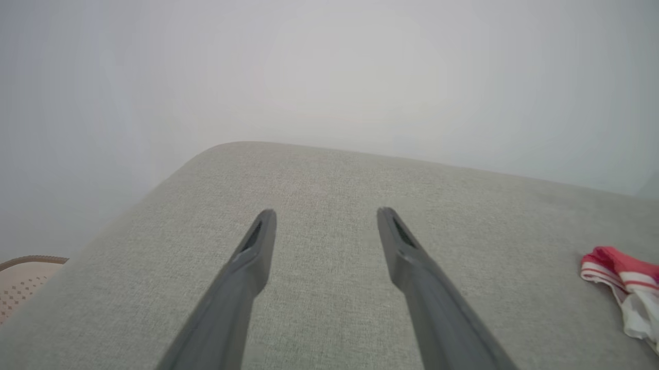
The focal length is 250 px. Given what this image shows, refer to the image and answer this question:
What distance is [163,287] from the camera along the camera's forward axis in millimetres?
218

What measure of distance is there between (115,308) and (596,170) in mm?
951

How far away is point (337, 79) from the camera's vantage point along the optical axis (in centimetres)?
56.6

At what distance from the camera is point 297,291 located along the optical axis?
21.8 centimetres

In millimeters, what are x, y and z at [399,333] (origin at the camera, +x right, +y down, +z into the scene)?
(56, 124, 193)

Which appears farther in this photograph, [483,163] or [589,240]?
[483,163]

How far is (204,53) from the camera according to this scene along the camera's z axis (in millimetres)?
569

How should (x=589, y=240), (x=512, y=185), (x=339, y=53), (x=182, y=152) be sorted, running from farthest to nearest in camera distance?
(x=182, y=152)
(x=339, y=53)
(x=512, y=185)
(x=589, y=240)

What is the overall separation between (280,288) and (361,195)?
0.165 m

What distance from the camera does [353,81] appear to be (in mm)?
565

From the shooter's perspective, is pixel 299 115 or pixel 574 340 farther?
pixel 299 115

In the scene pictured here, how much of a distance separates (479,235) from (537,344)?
0.114m

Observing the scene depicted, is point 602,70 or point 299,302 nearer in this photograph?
point 299,302

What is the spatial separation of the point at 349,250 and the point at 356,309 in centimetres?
6.1

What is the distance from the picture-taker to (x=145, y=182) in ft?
2.535

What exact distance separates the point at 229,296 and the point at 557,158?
0.798 meters

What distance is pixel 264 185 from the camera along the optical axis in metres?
0.357

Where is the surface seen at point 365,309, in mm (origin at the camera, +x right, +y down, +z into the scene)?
(32, 112, 207)

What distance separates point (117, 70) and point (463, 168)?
0.813 metres

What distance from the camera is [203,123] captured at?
660 mm

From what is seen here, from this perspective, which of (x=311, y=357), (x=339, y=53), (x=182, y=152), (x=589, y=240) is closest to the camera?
(x=311, y=357)

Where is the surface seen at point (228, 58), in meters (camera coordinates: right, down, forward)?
(-0.221, -0.264, 0.569)

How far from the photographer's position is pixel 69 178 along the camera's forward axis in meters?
0.756
